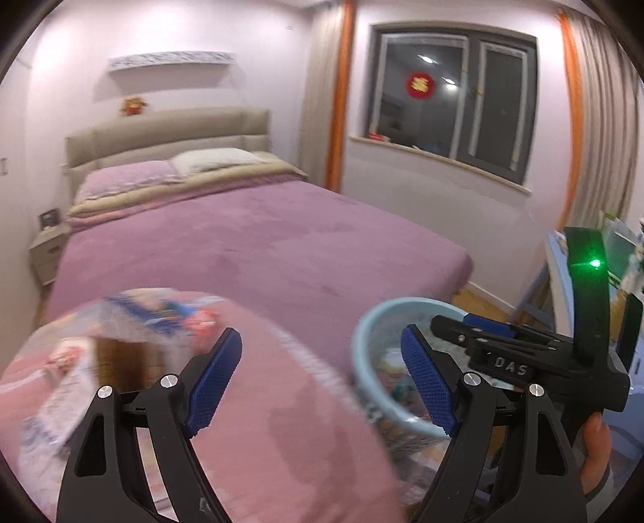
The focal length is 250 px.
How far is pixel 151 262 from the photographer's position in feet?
2.365

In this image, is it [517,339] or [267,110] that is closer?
[517,339]

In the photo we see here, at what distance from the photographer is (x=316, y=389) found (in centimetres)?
23.7

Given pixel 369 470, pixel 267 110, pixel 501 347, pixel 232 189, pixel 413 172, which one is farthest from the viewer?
pixel 267 110

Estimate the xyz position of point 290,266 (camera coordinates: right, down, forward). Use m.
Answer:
(-0.104, 0.001, 0.788)

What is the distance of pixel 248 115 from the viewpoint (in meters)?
1.924

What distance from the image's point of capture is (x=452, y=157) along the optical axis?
1.631 metres

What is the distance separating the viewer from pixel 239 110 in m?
1.855

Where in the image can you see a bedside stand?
(48,250)

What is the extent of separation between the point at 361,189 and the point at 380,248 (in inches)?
56.15

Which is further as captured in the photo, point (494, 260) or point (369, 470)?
point (494, 260)

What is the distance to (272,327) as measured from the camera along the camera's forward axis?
11.94 inches

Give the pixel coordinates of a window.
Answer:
[455,101]

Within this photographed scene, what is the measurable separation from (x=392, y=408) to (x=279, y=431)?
12.6 centimetres

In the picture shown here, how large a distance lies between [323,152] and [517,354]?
247.0 centimetres

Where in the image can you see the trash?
[161, 318]

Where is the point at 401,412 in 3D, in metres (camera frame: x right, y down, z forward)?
(0.087, 0.162, 0.229)

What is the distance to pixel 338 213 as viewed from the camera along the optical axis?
129.6cm

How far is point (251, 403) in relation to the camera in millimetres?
213

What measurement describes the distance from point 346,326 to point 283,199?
1.029m
